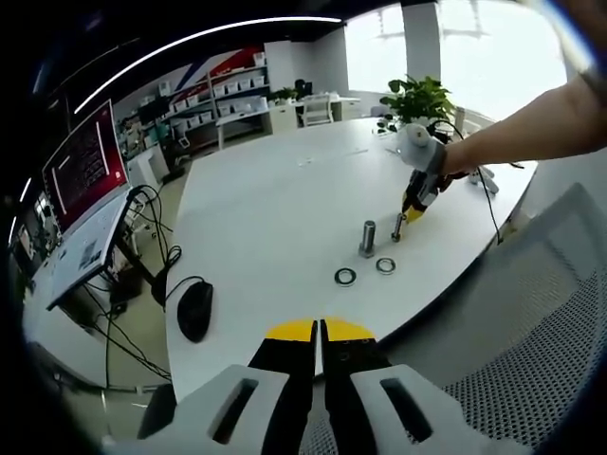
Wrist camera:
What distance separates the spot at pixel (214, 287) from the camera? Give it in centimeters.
32.7 cm
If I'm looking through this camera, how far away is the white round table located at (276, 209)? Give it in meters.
0.495 m
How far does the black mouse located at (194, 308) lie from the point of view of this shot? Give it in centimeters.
26.0 cm
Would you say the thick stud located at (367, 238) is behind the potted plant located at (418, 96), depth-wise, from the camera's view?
no
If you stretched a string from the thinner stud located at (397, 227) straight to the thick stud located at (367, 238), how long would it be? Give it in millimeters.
72 mm
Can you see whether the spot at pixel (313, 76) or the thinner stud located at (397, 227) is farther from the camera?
the spot at pixel (313, 76)
